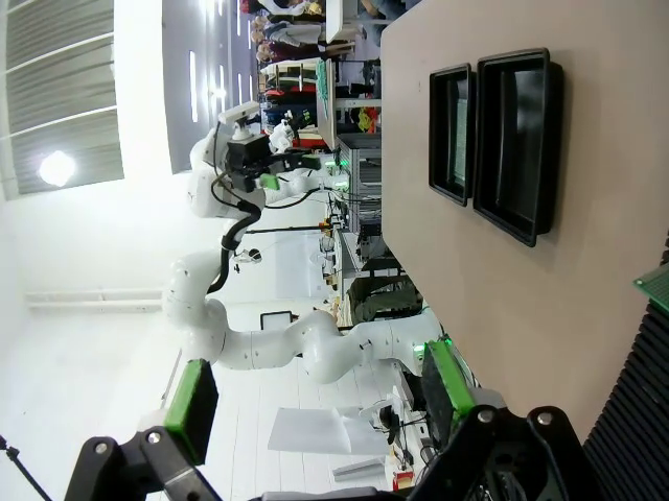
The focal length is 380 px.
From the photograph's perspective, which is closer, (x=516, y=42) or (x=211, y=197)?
(x=516, y=42)

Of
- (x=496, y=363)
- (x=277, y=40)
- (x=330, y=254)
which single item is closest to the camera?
(x=496, y=363)

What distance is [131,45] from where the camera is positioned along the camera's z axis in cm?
329.1

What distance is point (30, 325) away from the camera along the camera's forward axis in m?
3.764

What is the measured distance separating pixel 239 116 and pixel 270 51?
510.1 cm

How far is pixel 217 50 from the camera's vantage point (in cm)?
555.5

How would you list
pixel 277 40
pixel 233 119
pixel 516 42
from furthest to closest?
pixel 277 40 > pixel 233 119 > pixel 516 42

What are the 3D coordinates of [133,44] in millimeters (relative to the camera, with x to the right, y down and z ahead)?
(-2267, -2388, 3291)

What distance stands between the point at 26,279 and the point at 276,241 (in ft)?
13.017

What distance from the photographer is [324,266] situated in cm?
285.1

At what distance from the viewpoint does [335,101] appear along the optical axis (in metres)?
2.213

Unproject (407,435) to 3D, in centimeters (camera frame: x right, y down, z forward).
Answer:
(24.4, 61.8, 120.6)

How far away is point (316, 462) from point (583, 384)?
8.556 ft

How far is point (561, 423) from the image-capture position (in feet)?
0.295

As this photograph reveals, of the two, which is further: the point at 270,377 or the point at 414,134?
the point at 270,377

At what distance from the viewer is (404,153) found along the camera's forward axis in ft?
2.687

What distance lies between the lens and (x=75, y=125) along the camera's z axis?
3545 millimetres

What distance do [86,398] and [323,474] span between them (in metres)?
2.334

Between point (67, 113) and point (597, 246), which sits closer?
point (597, 246)

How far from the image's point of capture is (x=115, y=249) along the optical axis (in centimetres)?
418.4

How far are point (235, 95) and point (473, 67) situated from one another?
23.212 feet

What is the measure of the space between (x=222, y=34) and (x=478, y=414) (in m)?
7.238

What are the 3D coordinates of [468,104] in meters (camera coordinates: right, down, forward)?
(0.167, -0.196, 0.434)
